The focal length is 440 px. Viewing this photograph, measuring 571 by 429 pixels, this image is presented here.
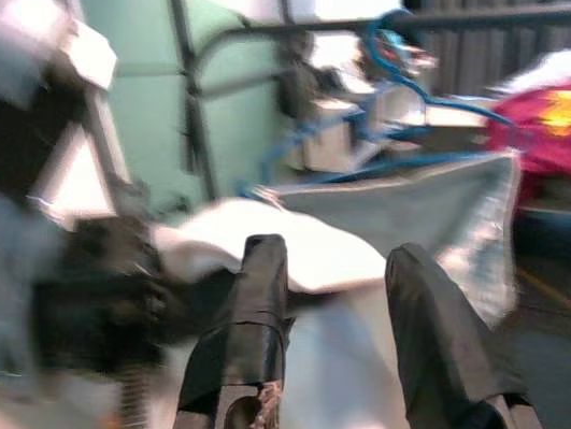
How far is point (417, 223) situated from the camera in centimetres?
50.1

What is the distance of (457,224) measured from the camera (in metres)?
0.508

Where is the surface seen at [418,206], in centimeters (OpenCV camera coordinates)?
(15.1, -0.8, 49.2)

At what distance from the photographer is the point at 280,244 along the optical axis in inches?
3.99

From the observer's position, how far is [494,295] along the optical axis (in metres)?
0.447

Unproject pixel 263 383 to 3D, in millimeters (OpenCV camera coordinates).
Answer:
(-3, 25, 66)

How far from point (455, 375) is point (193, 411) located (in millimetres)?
39

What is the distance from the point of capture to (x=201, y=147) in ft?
2.430

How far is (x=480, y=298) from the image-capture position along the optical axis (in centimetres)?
45.2

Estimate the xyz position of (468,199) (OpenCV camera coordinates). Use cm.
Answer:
(21.2, -1.7, 50.2)

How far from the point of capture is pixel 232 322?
0.235 feet

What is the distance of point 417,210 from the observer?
1.619ft

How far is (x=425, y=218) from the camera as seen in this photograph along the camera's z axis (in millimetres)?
500
